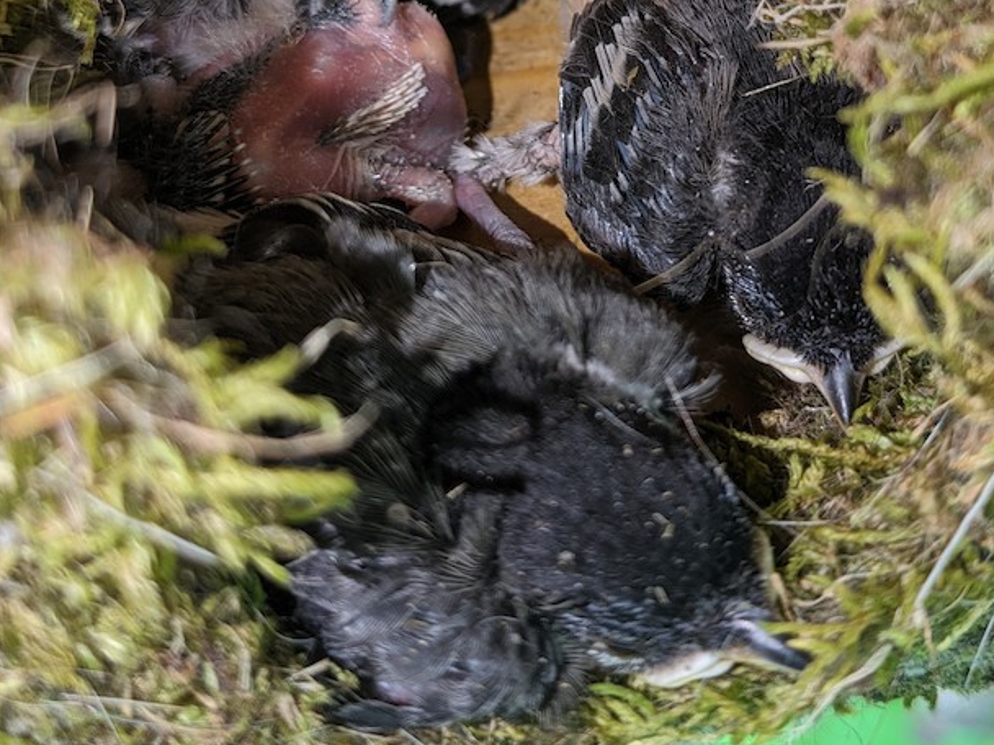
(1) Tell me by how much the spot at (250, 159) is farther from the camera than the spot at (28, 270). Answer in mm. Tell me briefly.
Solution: Roughly 71 mm.
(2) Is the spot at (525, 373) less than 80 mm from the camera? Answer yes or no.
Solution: no
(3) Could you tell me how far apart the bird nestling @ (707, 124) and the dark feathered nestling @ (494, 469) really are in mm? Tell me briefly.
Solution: About 48 mm, straight-line.
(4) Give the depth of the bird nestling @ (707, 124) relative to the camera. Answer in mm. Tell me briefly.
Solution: Estimated at 187 mm.
